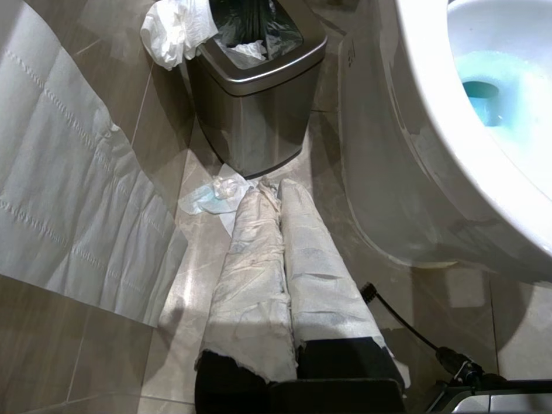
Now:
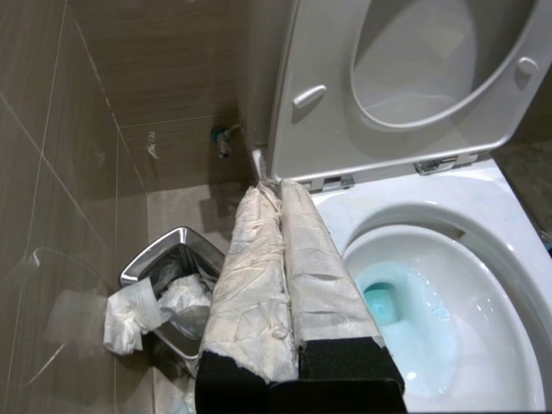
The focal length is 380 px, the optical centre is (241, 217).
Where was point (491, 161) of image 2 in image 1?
out of view
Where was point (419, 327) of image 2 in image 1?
[515, 136]
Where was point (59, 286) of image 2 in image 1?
out of view
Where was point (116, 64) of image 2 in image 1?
out of view
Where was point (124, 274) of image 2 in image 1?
out of view
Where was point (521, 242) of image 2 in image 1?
out of view
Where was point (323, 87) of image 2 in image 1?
out of view
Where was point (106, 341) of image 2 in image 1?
[144, 31]
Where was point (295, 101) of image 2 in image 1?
out of view
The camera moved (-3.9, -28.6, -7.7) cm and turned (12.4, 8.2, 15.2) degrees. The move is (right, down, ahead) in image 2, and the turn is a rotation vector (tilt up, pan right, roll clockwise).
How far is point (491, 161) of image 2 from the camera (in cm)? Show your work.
Match in image 1: out of view, so can't triangulate
Depth by eye ~ 66.5 cm
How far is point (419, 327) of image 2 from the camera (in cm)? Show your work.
Match in image 1: (515, 136)
Lens distortion: small
Corrected for the turn = (515, 136) rotated by (-12.4, -8.2, -15.2) degrees = (416, 168)
Disparity in y = 168 - 327 = -159 px
Pixels from centre = 168 - 217 = -49 px
Depth = (focal length * move down - pixels from centre * move ahead) / disparity = (380 * (-28.6) - (-49) * (-7.7)) / (-159) = (-10868 - 377.3) / (-159) = -11245.3 / (-159) = 70.7 cm
